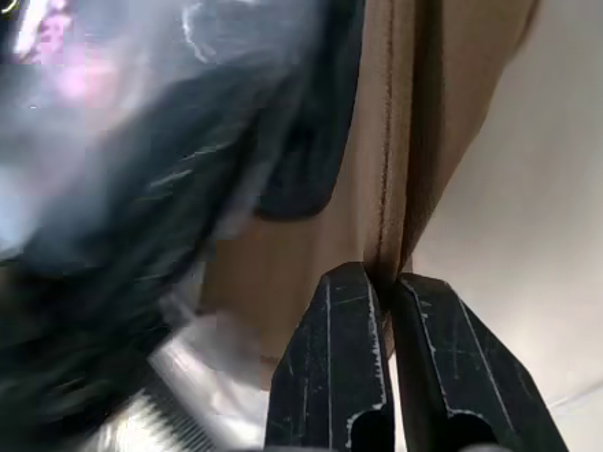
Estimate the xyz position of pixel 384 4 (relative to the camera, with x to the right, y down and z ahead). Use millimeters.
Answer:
(14, -38, 93)

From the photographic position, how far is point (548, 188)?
0.556ft

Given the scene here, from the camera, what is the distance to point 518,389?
0.210 feet

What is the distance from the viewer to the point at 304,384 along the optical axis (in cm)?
6.5

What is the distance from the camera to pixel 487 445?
0.059m

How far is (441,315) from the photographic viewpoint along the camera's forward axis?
7.7 centimetres

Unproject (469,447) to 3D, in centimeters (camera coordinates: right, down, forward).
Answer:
(2.0, 2.7, 6.2)

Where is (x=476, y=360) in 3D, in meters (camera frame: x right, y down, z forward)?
(0.023, 0.018, 0.068)

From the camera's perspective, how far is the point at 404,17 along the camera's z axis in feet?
0.303

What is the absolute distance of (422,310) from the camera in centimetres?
7.8

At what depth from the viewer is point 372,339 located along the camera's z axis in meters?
0.071

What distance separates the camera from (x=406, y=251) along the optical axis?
10.1cm
